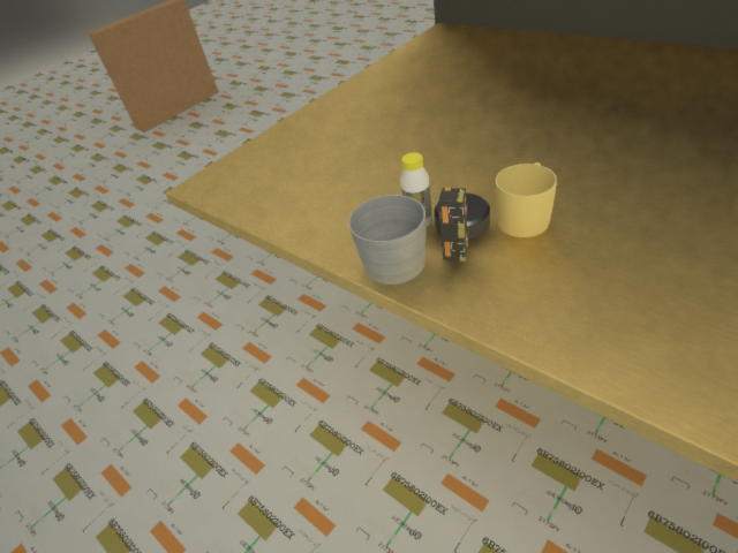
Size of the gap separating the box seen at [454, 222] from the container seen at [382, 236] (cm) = 2
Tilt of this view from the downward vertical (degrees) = 48
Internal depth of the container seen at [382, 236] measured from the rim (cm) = 8
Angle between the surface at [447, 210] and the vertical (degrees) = 0
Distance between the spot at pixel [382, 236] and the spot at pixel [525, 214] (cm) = 21
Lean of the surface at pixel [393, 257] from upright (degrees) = 5
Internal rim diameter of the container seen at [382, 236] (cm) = 10
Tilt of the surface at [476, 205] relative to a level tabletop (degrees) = 0
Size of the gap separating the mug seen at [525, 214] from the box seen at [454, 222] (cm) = 6
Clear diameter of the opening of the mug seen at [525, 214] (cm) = 8
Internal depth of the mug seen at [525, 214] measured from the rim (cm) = 7
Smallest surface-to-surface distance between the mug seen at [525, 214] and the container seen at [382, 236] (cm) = 12
